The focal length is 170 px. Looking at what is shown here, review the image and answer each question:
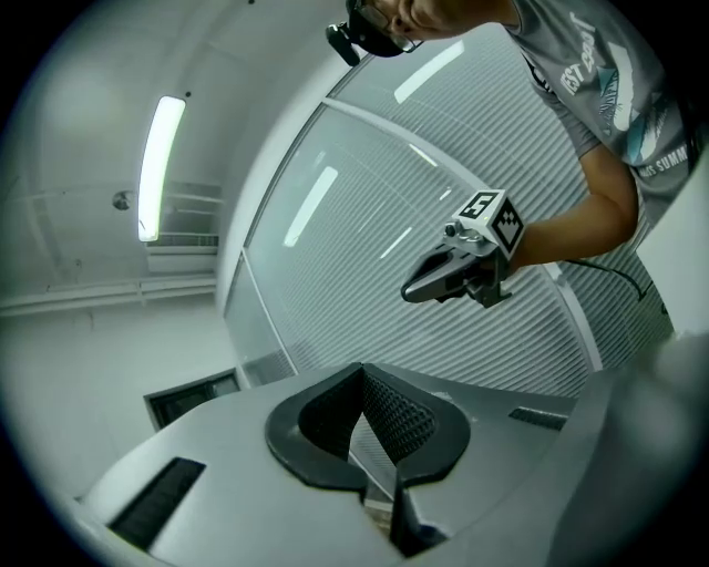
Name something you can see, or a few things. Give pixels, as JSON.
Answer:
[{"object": "glass panel", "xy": [331, 220]}]

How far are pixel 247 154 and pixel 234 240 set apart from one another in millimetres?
873

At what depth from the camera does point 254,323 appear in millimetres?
1265

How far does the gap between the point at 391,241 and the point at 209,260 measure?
2428mm

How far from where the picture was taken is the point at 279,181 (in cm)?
94.3

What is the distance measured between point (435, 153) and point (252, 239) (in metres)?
1.330

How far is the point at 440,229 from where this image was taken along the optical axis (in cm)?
48.9

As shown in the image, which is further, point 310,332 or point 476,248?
point 310,332

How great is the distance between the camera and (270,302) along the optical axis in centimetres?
105.8

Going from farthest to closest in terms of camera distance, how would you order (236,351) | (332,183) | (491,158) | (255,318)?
1. (236,351)
2. (255,318)
3. (332,183)
4. (491,158)

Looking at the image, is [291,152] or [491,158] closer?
[491,158]

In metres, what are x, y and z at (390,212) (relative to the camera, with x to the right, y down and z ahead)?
(0.123, -0.258, 0.575)

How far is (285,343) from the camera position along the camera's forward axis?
997 mm

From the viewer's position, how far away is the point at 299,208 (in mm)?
844

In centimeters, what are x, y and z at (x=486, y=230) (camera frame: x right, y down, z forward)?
(16.0, -6.4, 17.1)

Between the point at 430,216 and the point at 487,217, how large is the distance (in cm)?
37.1

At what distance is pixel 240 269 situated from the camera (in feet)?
4.407

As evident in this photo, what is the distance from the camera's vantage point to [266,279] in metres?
1.074
